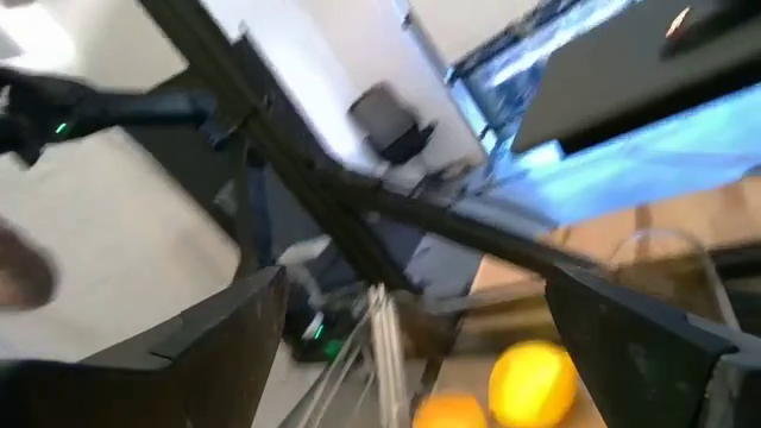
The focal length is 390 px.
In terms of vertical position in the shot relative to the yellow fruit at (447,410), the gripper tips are further up.
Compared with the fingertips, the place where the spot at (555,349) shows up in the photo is lower.
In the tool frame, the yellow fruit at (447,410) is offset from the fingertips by 3.3 cm right, 17.7 cm down and 11.9 cm forward.
